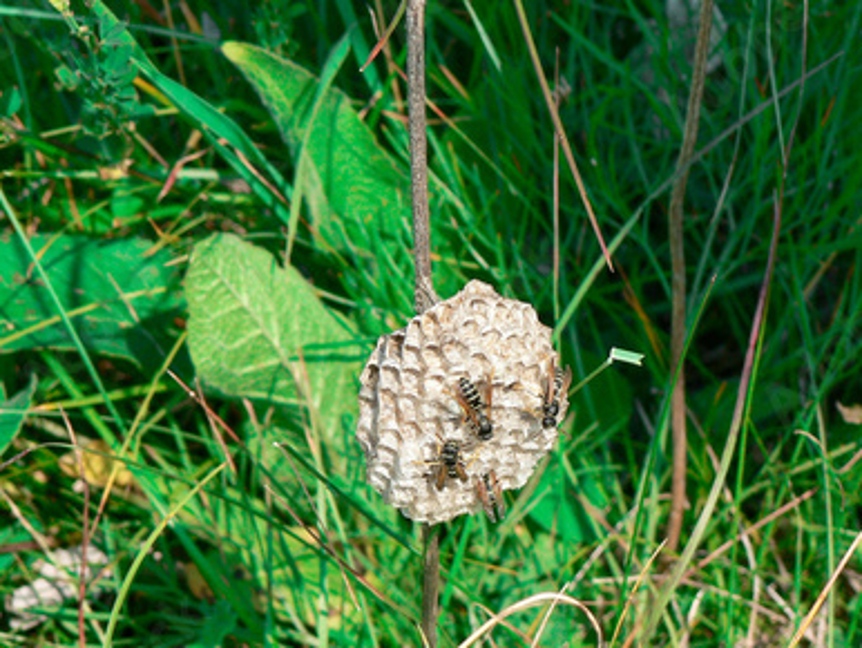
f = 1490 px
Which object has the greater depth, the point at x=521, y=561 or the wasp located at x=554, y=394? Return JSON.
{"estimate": "point at x=521, y=561"}

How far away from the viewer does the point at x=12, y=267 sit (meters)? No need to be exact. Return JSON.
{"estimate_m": 0.47}

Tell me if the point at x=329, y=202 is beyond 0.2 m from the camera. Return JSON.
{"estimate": true}

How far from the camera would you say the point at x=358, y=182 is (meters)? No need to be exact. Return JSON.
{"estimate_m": 0.47}

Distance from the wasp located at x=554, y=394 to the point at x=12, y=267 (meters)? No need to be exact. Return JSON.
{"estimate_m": 0.23}

